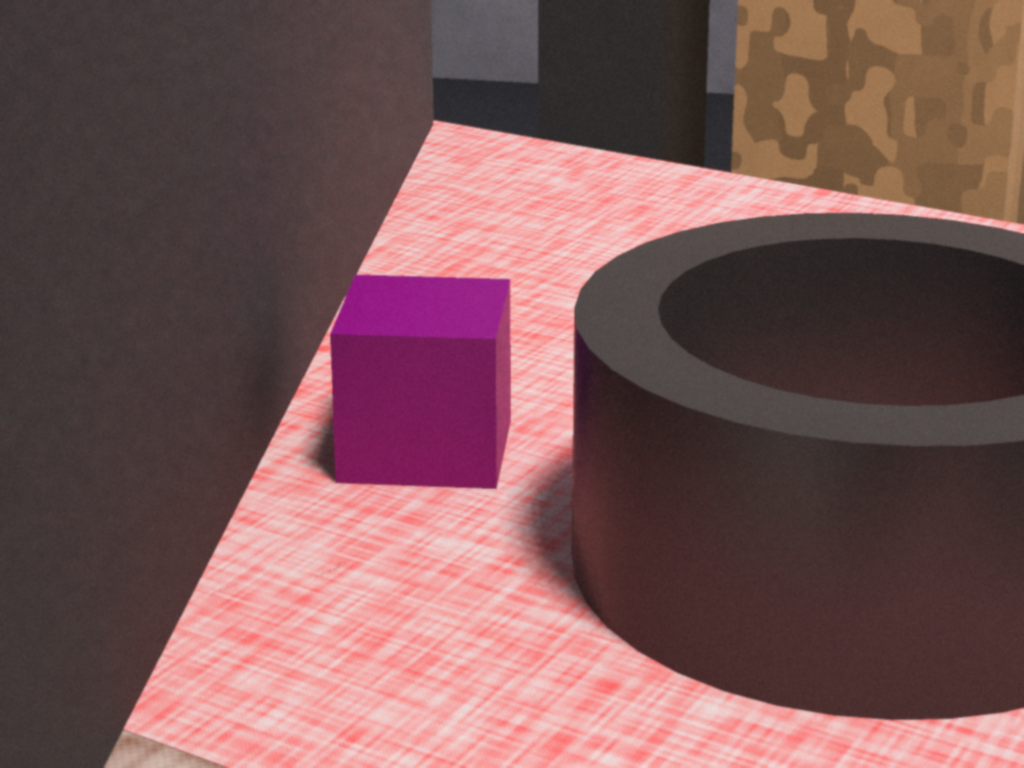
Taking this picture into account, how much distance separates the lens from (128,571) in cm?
34.1

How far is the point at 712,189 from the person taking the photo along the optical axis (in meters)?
0.582

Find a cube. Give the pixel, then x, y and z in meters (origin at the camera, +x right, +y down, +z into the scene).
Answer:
(422, 381), at (-0.017, 0.000, 0.411)

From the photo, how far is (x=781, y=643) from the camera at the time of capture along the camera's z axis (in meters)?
0.343

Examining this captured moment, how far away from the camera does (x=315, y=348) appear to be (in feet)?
1.573

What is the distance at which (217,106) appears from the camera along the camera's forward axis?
0.384m

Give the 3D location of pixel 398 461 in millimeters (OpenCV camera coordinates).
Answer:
(-22, 15, 419)

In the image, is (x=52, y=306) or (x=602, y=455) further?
(x=602, y=455)

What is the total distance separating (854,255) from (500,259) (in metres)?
0.142

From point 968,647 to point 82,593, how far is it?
13.6 centimetres

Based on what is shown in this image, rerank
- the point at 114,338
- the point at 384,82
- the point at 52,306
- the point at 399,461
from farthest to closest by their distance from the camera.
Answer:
the point at 384,82
the point at 399,461
the point at 114,338
the point at 52,306

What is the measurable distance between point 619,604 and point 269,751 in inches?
2.58

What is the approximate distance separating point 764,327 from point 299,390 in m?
0.106

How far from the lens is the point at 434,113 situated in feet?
11.279

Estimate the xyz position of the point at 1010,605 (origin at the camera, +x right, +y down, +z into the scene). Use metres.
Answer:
(0.077, 0.034, 0.338)

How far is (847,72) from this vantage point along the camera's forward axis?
5.686 ft

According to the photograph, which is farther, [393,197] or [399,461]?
[393,197]

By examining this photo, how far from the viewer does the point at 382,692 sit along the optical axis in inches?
13.87
